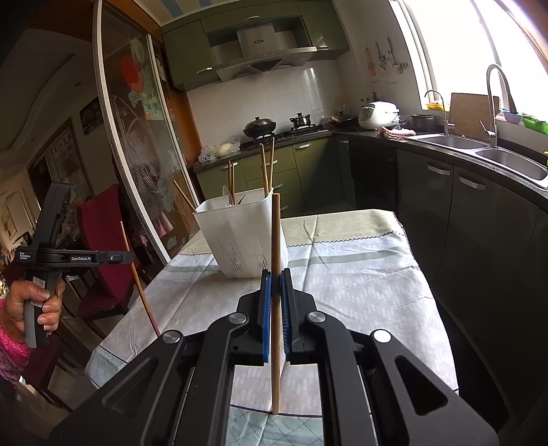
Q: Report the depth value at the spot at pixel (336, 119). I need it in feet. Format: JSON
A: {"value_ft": 5.4}
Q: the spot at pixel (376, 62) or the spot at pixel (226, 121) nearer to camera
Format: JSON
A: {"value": "spot at pixel (376, 62)"}
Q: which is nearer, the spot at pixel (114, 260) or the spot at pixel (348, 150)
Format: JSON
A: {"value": "spot at pixel (114, 260)"}
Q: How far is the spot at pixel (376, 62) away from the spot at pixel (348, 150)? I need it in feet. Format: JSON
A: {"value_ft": 3.1}
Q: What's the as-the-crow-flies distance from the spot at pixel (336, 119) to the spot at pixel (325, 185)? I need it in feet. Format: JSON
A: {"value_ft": 2.1}
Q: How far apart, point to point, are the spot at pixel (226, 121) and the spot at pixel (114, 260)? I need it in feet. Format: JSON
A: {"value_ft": 7.2}
